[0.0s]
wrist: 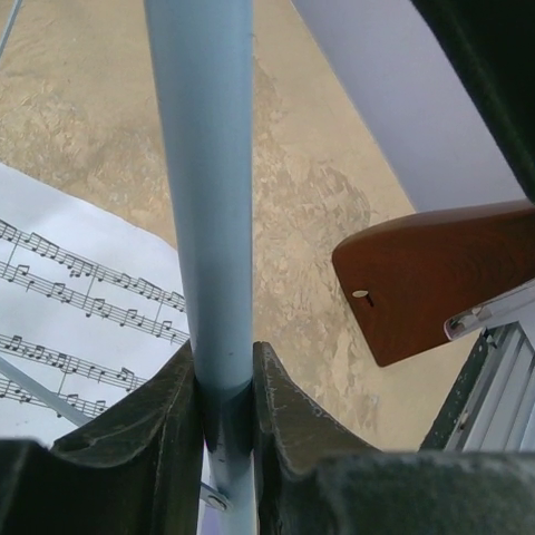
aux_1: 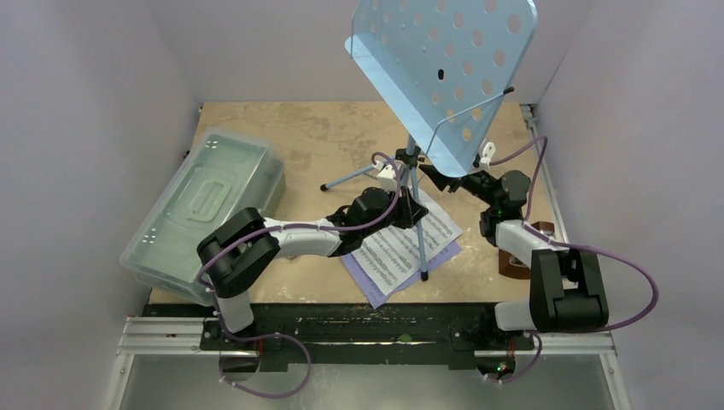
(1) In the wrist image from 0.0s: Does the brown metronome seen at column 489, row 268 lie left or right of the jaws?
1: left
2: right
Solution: 2
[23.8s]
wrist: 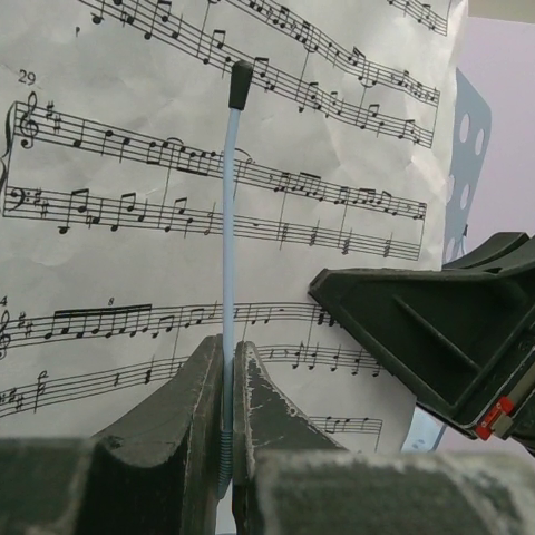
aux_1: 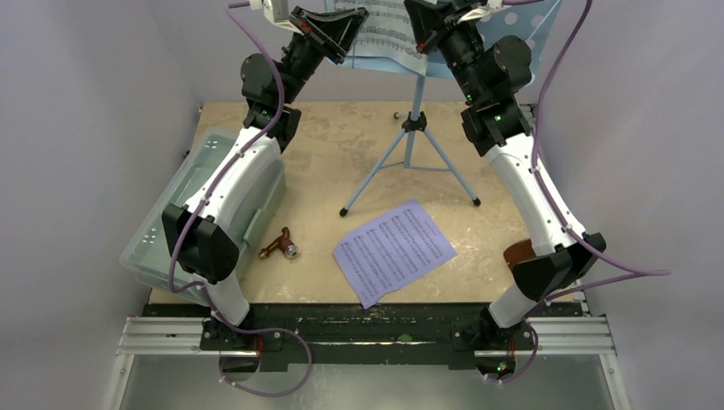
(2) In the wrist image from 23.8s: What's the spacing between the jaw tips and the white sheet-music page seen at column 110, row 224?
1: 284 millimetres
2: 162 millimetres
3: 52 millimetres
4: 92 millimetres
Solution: 3
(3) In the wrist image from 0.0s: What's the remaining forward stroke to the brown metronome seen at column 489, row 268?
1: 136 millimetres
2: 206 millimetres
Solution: 1
